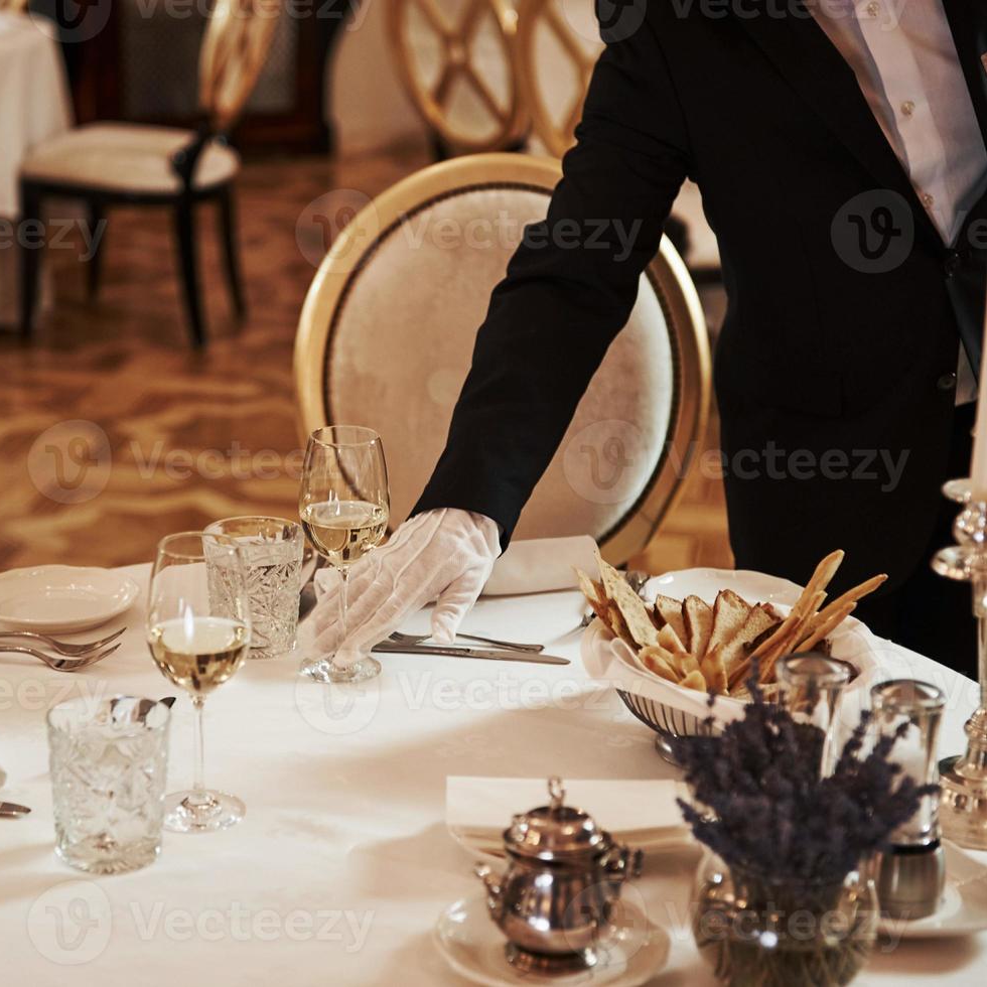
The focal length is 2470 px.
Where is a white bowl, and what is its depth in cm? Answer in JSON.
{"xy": [693, 702], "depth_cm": 177.6}
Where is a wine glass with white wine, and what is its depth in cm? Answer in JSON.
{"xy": [197, 651], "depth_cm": 174.8}
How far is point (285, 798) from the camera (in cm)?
181.8
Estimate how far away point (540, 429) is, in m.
2.212
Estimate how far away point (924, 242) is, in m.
2.356
